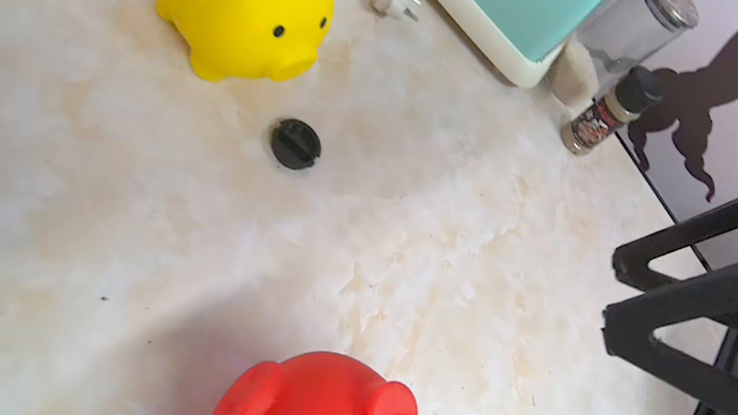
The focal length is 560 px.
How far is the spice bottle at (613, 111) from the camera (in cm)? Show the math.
True size ≈ 11.0 cm
Opposite edges: (569, 148), (656, 76)
Size in pixels = √((656 − 569)² + (148 − 76)²) = 113 px
Depth = focal length × true size / size in pixels = 560 × 11.0 / 113 = 54.5 cm
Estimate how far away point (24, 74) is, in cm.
32.5
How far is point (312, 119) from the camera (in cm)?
43.2
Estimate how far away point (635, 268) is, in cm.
24.5
